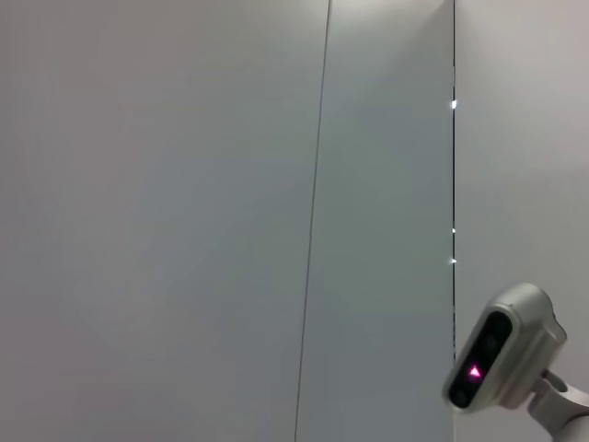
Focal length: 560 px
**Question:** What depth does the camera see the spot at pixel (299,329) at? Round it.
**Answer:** 24 inches

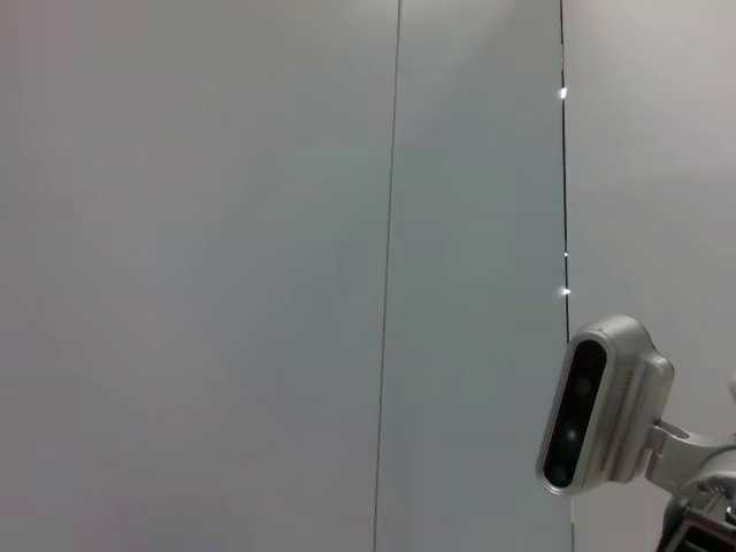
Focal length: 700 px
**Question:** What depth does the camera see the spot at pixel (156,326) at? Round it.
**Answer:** 18 inches

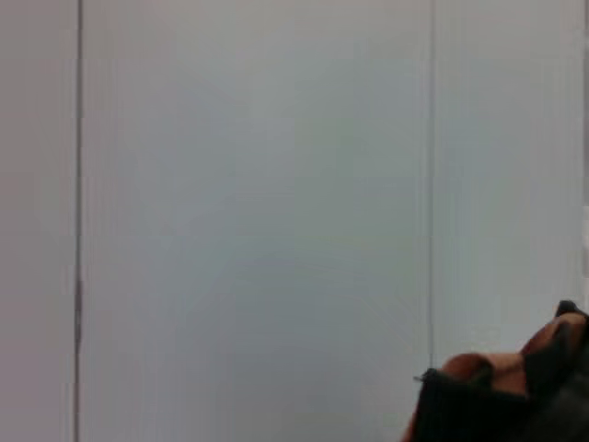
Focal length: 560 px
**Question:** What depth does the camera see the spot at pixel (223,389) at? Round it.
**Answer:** 18 inches

